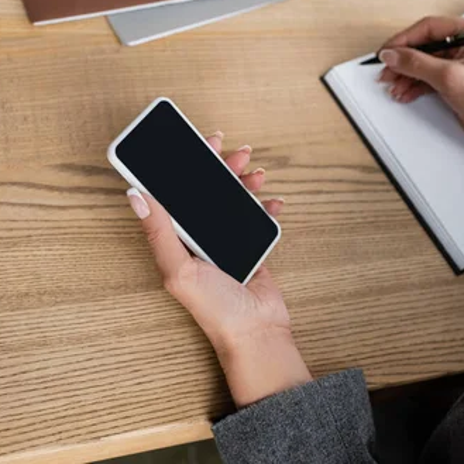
* **distance camera to the smartphone @ <195, 189>:** 33.1 inches
* **distance camera to the black pen @ <452, 43>:** 37.5 inches
* **distance camera to the open notebook:** 37.5 inches
